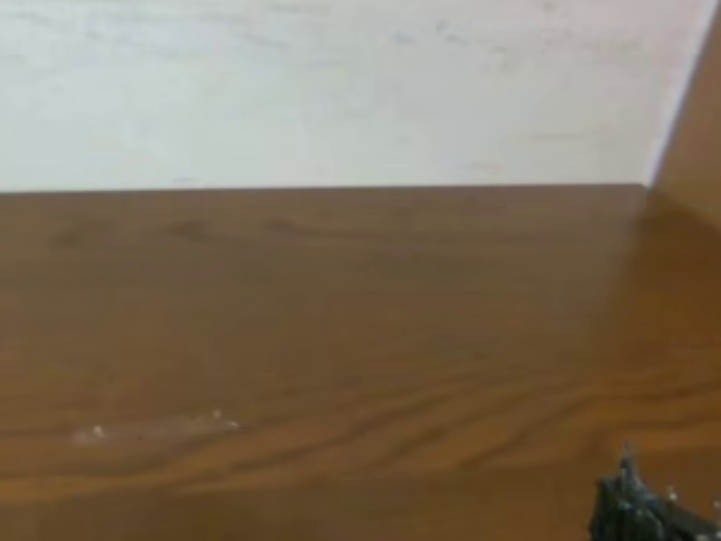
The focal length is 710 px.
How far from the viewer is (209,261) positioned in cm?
50.1

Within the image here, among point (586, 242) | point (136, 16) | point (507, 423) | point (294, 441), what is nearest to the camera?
point (294, 441)

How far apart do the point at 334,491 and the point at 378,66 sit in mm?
400

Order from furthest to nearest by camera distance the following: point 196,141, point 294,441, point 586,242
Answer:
point 586,242 → point 196,141 → point 294,441

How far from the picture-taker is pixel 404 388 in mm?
407

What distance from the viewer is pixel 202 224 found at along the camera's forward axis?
550 millimetres

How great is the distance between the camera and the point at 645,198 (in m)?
0.74

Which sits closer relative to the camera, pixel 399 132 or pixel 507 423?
pixel 507 423

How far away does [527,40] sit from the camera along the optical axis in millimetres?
657

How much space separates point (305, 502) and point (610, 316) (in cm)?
28.8

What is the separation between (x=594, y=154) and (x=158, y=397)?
529 mm

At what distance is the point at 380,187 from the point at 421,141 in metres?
0.05

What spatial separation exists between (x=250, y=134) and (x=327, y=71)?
0.267ft

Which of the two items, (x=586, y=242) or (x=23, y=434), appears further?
(x=586, y=242)

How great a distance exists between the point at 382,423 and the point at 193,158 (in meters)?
0.32

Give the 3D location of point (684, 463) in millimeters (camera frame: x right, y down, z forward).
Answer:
(161, 99, 393)

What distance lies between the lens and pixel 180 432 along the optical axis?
13.47 inches

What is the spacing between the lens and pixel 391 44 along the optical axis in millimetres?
614

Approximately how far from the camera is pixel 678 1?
690mm

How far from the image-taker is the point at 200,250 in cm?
51.3

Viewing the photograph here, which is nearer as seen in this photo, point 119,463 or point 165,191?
point 119,463

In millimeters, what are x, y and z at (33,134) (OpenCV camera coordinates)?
(-261, -111, 539)

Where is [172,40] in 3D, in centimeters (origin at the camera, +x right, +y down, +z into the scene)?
(-14.7, -18.0, 54.6)
